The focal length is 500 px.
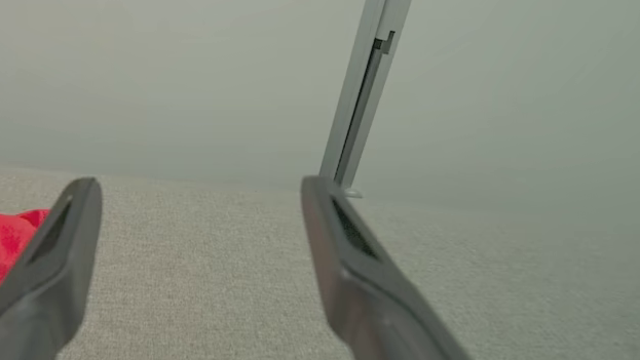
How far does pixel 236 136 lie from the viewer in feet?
2.490

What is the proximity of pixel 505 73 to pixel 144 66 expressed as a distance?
1.831 ft

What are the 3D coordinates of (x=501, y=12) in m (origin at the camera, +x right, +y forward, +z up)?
(0.264, 0.802, 0.250)

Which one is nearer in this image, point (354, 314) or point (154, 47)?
point (354, 314)

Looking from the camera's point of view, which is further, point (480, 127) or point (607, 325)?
point (480, 127)

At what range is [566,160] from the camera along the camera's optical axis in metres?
0.960

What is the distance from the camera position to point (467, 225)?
534 mm

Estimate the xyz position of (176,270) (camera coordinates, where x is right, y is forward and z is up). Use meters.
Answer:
(-0.097, 0.332, -0.062)

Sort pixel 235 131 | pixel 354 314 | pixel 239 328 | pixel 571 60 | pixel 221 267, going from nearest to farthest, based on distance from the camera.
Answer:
pixel 354 314, pixel 239 328, pixel 221 267, pixel 235 131, pixel 571 60

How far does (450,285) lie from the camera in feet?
1.335

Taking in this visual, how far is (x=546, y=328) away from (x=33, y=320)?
382 millimetres

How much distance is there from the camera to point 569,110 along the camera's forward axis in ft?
2.997

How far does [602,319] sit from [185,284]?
1.009ft

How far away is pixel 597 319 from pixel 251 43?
1.662ft

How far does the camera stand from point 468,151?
0.901m

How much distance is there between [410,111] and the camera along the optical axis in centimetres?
83.8

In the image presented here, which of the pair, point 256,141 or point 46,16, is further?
point 256,141

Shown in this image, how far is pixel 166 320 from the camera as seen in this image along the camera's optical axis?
288mm

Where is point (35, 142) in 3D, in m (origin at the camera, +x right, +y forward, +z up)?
(-0.410, 0.666, 0.054)

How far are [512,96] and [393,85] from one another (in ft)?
0.657

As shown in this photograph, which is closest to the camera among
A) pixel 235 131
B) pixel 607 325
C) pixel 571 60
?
pixel 607 325

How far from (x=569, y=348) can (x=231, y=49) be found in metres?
0.524

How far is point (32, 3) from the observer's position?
1.922 ft
